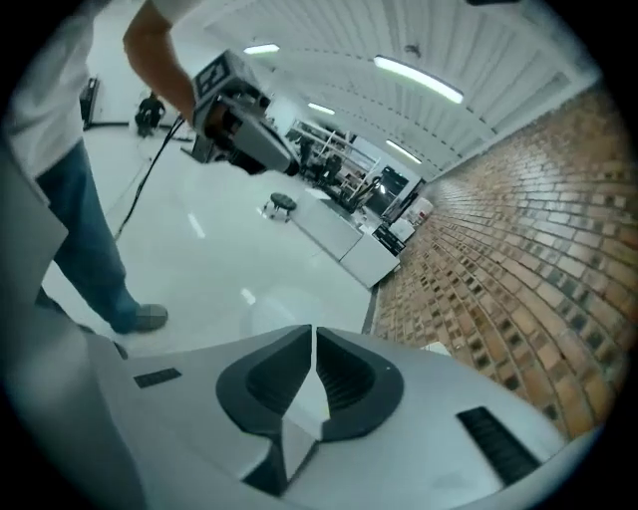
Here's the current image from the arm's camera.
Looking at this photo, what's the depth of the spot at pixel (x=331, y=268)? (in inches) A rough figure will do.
Around 65 in.

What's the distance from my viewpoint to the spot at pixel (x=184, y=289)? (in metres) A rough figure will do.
I'd estimate 0.66 m.

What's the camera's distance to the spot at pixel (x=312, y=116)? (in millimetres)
It's 4580 mm away.

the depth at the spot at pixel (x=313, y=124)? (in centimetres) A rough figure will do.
Somewhere near 466 cm.

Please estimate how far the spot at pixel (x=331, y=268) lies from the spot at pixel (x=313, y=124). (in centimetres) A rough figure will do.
Looks like 586 cm.

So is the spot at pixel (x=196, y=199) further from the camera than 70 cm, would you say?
yes

